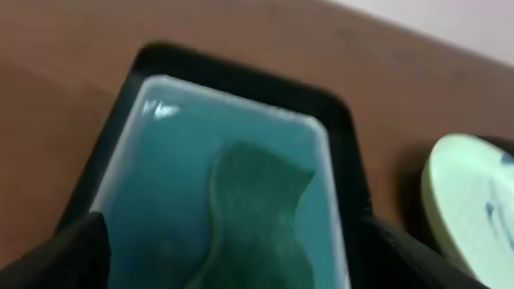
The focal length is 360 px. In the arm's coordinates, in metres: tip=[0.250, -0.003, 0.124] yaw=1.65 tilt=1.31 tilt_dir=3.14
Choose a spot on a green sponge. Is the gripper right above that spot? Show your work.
Green sponge: pixel (257, 268)
Going straight down, the gripper lands: below the image
Gap right in the image ≈ 0.047 m
Gap up in the image ≈ 0.039 m
Image right, in the arm's axes = (cos(yaw), sin(yaw)) = (cos(1.65), sin(1.65)) = (-0.079, 0.997)
Image up, in the arm's axes = (-sin(yaw), cos(yaw)) = (-0.997, -0.079)
Move = gap right × image right + gap up × image up = 0.047 × (-0.079, 0.997) + 0.039 × (-0.997, -0.079) = (-0.043, 0.044) m
Goal = tip + move = (0.250, -0.003) + (-0.043, 0.044) = (0.207, 0.041) m
Distance to move = √((-0.043)² + 0.044²) = 0.062 m
Lined up (within 0.02 m)? 0.062 ≥ 0.02, so no
